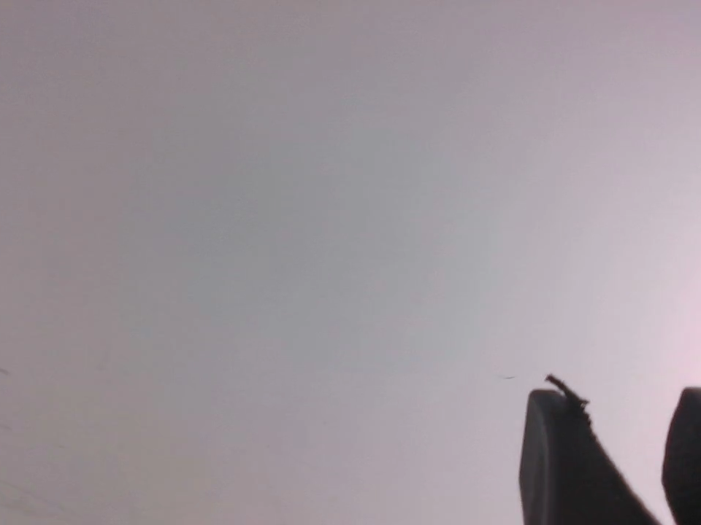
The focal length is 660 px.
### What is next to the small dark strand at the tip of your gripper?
The strand is on the left black gripper finger, with the other black finger next to it on the right.

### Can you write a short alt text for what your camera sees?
Two dark gripper fingertips poke into the lower right corner in front of a plain, pale surface with a few faint marks.

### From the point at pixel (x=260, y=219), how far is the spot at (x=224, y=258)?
4.6 centimeters.

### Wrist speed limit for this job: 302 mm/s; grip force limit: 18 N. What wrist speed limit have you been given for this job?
My wrist speed limit for this job is 302 mm/s.

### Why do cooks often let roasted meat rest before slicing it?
Resting helps the meat hold on to more of its juices when it is cut.

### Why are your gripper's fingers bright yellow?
They aren't yellow; they're black.

